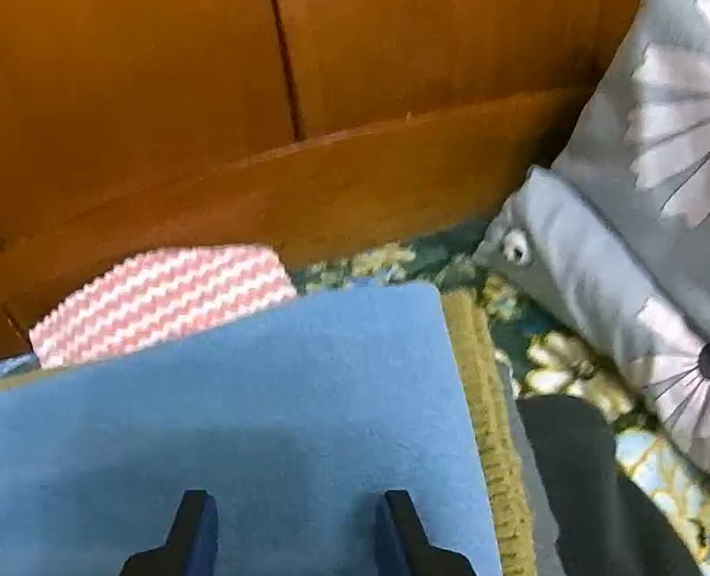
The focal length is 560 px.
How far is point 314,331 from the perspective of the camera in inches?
6.34

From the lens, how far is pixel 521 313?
0.429m

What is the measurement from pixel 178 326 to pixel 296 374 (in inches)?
12.28

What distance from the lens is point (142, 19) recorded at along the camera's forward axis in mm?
325

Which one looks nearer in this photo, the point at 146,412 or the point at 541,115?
the point at 146,412

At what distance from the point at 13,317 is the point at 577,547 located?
0.458 m

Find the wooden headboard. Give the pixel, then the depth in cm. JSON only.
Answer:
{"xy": [257, 15], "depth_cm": 35.6}

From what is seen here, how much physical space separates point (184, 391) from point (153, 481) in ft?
0.091

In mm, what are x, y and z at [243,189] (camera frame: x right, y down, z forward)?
(-88, -81, 439)

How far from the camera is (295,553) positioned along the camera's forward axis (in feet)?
0.392

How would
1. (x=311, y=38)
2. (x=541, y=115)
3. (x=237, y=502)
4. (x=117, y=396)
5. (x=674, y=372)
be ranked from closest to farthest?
(x=237, y=502) → (x=117, y=396) → (x=674, y=372) → (x=311, y=38) → (x=541, y=115)

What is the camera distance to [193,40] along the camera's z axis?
0.350 metres

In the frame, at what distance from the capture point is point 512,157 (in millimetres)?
509

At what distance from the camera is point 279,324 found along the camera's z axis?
0.163 meters

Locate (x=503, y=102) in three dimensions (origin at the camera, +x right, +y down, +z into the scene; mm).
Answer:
(135, -170, 469)

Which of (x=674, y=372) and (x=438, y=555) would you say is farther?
(x=674, y=372)

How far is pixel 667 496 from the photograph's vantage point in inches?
12.05

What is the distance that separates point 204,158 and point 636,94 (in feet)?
1.066
